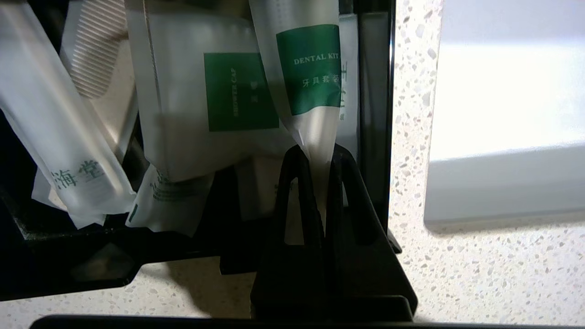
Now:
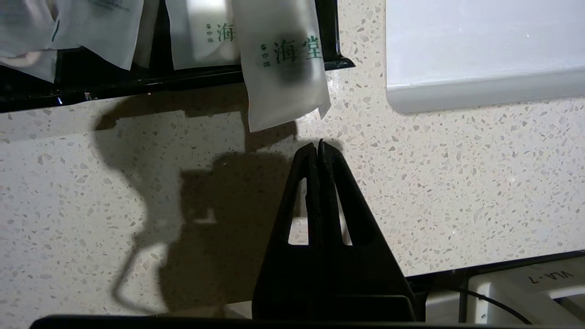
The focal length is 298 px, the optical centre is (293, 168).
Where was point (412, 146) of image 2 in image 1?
[444, 263]
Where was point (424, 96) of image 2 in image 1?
[458, 184]
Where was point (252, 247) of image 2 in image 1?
out of view
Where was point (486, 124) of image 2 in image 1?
[522, 245]
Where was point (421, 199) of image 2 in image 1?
[448, 306]
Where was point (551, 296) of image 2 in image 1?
out of view
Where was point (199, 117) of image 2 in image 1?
hidden
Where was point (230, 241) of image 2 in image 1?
out of view
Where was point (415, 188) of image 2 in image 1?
[443, 298]
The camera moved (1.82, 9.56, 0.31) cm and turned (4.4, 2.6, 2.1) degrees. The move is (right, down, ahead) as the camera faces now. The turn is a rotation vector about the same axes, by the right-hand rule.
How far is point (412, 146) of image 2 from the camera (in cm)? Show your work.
In image 1: (444, 263)
Lens distortion: small
Corrected for the turn = (444, 263) rotated by (-4.4, -2.6, -2.1) degrees = (435, 281)
Parallax in y = 281 - 146 = 135 px
Pixels from centre = 281 - 168 = 113 px
Depth = (focal length * move down - pixels from centre * move ahead) / parallax = (298 * 9.56 - 113 * 0.31) / 135 = (2848.88 - 35.03) / 135 = 2813.85 / 135 = 20.8 cm
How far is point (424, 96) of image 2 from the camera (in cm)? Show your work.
In image 1: (458, 184)
Lens distortion: small
Corrected for the turn = (458, 184) rotated by (-4.4, -2.6, -2.1) degrees = (443, 201)
Parallax in y = 201 - 96 = 105 px
Pixels from centre = 201 - 168 = 33 px
Depth = (focal length * move down - pixels from centre * move ahead) / parallax = (298 * 9.56 - 33 * 0.31) / 105 = (2848.88 - 10.23) / 105 = 2838.65 / 105 = 27.0 cm
